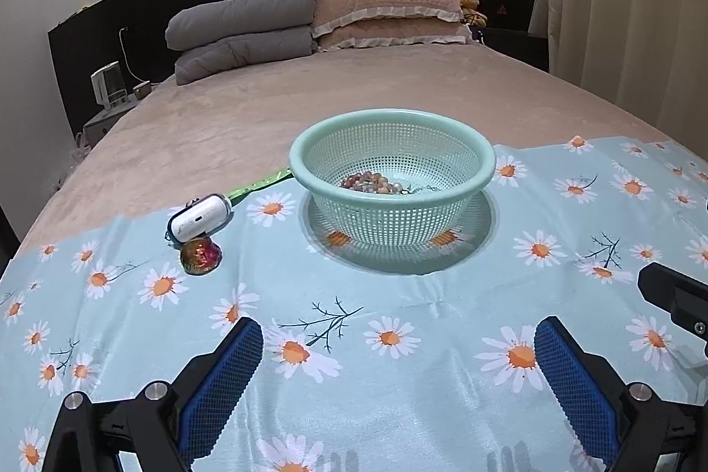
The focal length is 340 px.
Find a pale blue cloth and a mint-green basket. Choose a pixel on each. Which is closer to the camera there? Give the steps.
Pale blue cloth: pixel (359, 459), depth: about 17.8 cm
Mint-green basket: pixel (435, 155), depth: about 42.5 cm
Depths: 17.8 < 42.5
Closer: pale blue cloth
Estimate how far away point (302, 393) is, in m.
0.213
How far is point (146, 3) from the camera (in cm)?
111.5
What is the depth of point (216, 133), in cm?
58.9
